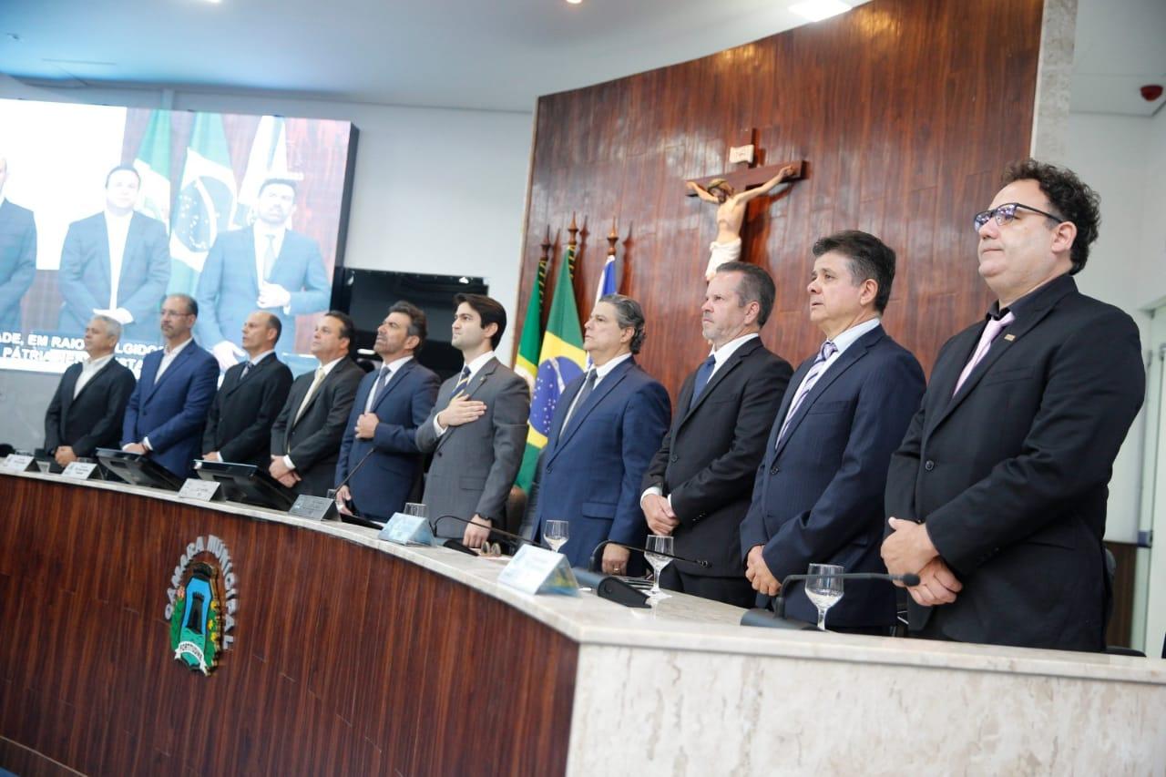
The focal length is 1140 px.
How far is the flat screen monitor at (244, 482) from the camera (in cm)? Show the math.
Opposite edges: (197, 475), (290, 492)
Physical size across the view ≈ 27.1 cm
Apparent size = √((290 − 197)² + (492 − 475)²) = 95 px
Distance from the camera = focal length × physical size ÷ apparent size = 1140 × 27.1 ÷ 95 = 325.2 cm
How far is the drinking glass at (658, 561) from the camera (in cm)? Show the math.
Opposite edges: (657, 534), (657, 602)
Physical size across the view ≈ 13.1 cm
Apparent size = 602 − 534 = 68 px
Distance from the camera = focal length × physical size ÷ apparent size = 1140 × 13.1 ÷ 68 = 219.6 cm
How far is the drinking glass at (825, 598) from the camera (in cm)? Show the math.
Opposite edges: (825, 564), (822, 630)
Physical size across the view ≈ 10.4 cm
Apparent size = √((825 − 822)² + (630 − 564)²) = 66 px
Distance from the camera = focal length × physical size ÷ apparent size = 1140 × 10.4 ÷ 66 = 179.6 cm
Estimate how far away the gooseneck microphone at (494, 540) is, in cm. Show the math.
Opposite edges: (435, 520), (535, 545)
Physical size across the view ≈ 24.3 cm
Apparent size = √((535 − 435)² + (545 − 520)²) = 103 px
Distance from the camera = focal length × physical size ÷ apparent size = 1140 × 24.3 ÷ 103 = 269.0 cm
